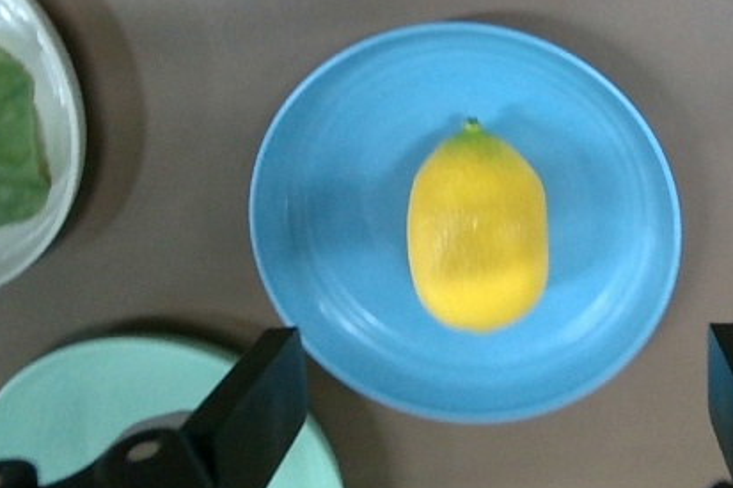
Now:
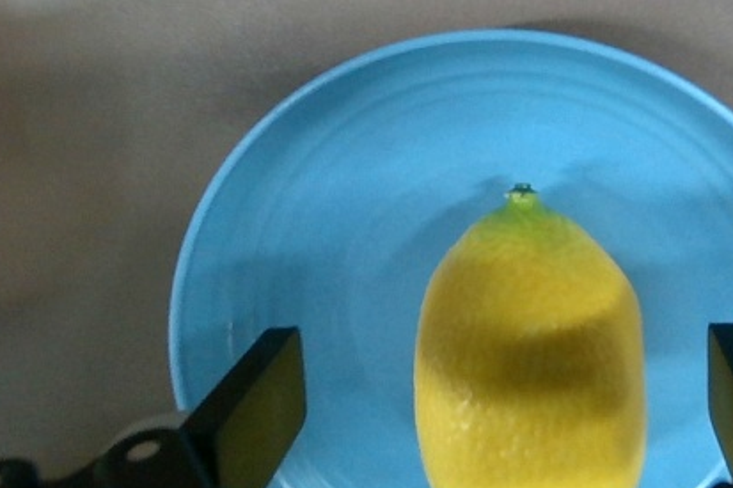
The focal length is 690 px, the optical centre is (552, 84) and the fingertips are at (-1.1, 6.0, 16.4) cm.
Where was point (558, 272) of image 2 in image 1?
[492, 171]
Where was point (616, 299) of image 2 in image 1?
[529, 187]
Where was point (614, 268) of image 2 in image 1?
[529, 169]
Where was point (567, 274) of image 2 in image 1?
[497, 172]
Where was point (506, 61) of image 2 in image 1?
[463, 41]
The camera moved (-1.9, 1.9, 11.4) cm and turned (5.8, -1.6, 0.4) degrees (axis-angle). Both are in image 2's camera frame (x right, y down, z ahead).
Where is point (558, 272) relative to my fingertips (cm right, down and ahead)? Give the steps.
In image 1: (492, 171)
Lens distortion: small
Corrected for the turn = (492, 171) rotated by (-5.8, 1.6, -0.4) degrees = (511, 243)
Parallax in x = 511 - 558 = -47 px
Pixels from centre = 511 - 552 = -41 px
Depth = (focal length * move right - pixels from centre * move ahead) / parallax = (690 * (-1.9) - (-41) * 11.4) / (-47) = (-1311 - (-467.4)) / (-47) = -843.6 / (-47) = 17.9 cm
Right of the camera = (x - centre x) * depth / focal length = (558 - 552) * 17.9 / 690 = 0.2 cm
Down from the camera = (y - centre y) * depth / focal length = (272 - 84) * 17.9 / 690 = 4.9 cm
Offset = (right, down, depth) - fingertips = (0.2, 4.9, 17.9) - (-1.1, 6.0, 16.4) = (1.3, -1.1, 1.5) cm
If I closed now, would that point be between the fingertips? no
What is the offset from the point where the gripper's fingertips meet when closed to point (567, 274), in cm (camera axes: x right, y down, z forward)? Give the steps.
In image 1: (497, 172)
Lens distortion: small
Corrected for the turn = (497, 172) rotated by (-5.8, 1.6, -0.4) degrees = (516, 244)
Parallax in x = 516 - 567 = -51 px
Pixels from centre = 516 - 552 = -36 px
Depth = (focal length * move right - pixels from centre * move ahead) / parallax = (690 * (-1.9) - (-36) * 11.4) / (-51) = (-1311 - (-410.4)) / (-51) = -900.6 / (-51) = 17.7 cm
Right of the camera = (x - centre x) * depth / focal length = (567 - 552) * 17.7 / 690 = 0.4 cm
Down from the camera = (y - centre y) * depth / focal length = (274 - 84) * 17.7 / 690 = 4.9 cm
Offset = (right, down, depth) - fingertips = (0.4, 4.9, 17.7) - (-1.1, 6.0, 16.4) = (1.5, -1.1, 1.3) cm
If I closed now, would that point be between the fingertips? maybe
